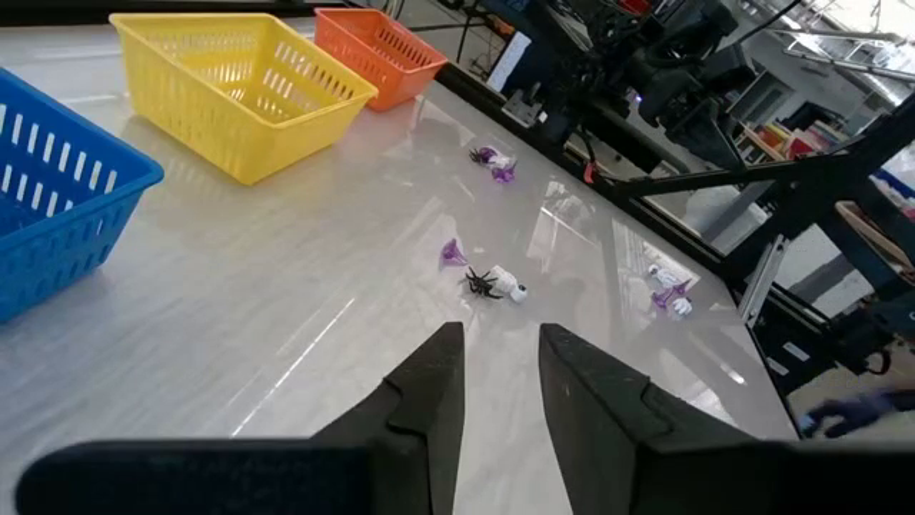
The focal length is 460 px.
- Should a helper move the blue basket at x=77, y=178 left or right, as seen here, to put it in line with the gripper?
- right
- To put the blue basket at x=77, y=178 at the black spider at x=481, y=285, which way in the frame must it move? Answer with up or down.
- down
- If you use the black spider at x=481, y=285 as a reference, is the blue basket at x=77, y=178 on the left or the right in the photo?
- left
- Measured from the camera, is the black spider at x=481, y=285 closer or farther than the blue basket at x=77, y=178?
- farther
